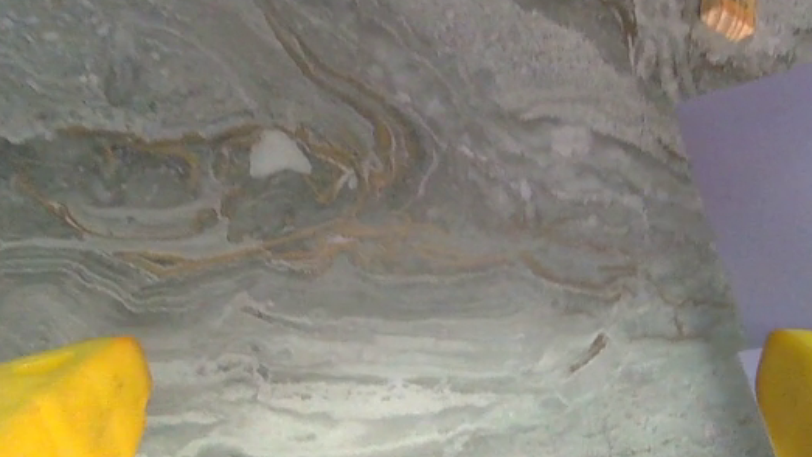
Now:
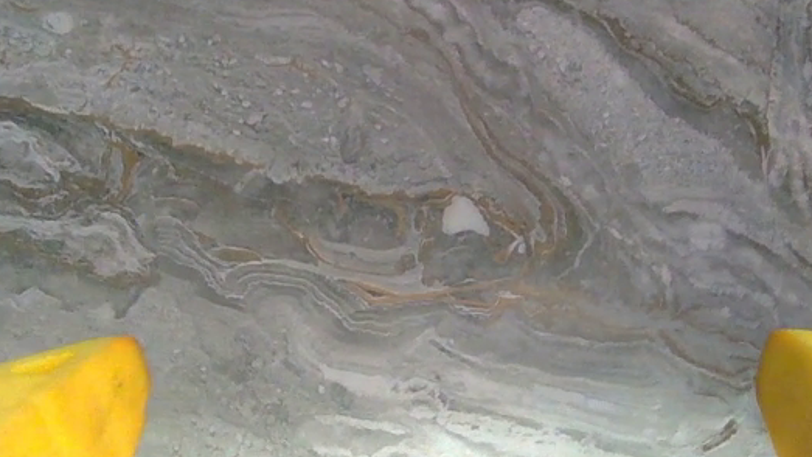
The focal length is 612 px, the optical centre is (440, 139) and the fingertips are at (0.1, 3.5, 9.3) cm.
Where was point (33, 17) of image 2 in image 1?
out of view
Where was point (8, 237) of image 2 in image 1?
out of view
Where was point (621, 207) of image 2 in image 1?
[472, 120]
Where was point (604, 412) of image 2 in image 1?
[460, 351]
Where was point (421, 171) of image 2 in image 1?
[218, 105]
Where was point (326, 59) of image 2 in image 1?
out of view
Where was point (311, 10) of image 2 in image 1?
out of view
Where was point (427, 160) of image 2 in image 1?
[225, 91]
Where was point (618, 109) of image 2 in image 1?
[465, 7]
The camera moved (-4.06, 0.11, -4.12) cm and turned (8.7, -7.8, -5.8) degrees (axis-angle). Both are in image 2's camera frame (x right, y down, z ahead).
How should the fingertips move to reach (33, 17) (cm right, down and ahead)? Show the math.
Match in image 1: out of view, so can't triangulate
Depth ~ 23.2 cm
Right of the camera ~ -15.7 cm
Down from the camera ~ -4.7 cm
Offset = (right, down, depth) - fingertips = (-15.7, -4.7, 23.2) - (0.1, 3.5, 9.3) = (-15.8, -8.2, 13.9) cm
Between the fingers? no
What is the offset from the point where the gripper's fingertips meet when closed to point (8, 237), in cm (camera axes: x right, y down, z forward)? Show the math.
Match in image 1: out of view, so can't triangulate
Depth ~ 20.1 cm
Right of the camera ~ -14.4 cm
Down from the camera ~ 3.3 cm
Offset = (right, down, depth) - fingertips = (-14.4, 3.3, 20.1) - (0.1, 3.5, 9.3) = (-14.5, -0.2, 10.8) cm
Between the fingers? no
